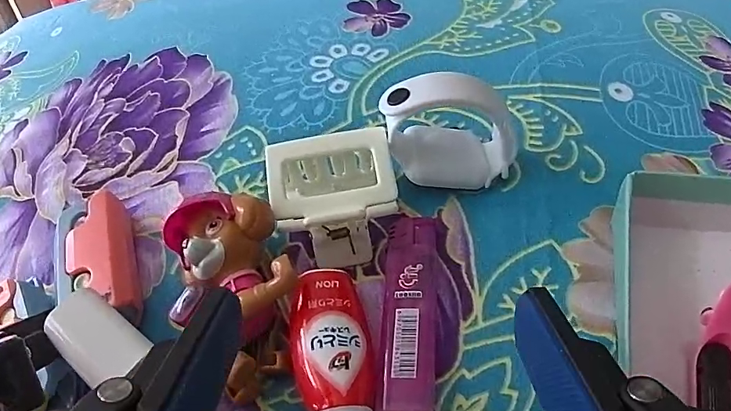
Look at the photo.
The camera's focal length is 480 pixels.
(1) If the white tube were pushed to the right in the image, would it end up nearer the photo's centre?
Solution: yes
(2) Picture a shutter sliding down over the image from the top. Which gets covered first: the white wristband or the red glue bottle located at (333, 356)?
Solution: the white wristband
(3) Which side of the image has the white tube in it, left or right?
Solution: left
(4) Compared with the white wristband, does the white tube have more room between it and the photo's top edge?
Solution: yes
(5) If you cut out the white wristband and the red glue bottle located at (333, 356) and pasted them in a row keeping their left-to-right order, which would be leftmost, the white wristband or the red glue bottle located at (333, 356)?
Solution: the red glue bottle
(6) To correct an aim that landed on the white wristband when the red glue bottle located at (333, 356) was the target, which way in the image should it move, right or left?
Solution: left
